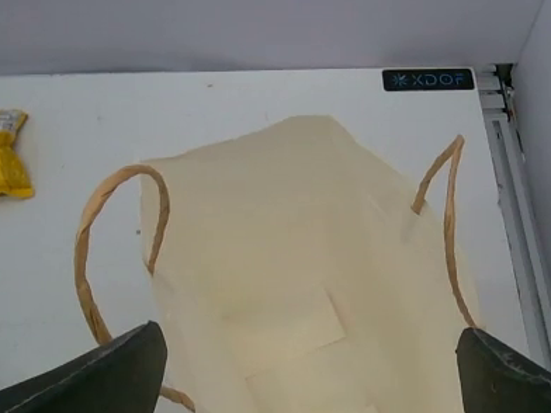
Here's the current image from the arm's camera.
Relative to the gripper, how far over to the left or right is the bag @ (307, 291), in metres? Looks like 0.020 m left.
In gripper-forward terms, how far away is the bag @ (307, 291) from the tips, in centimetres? 23.2 cm along the approach axis.
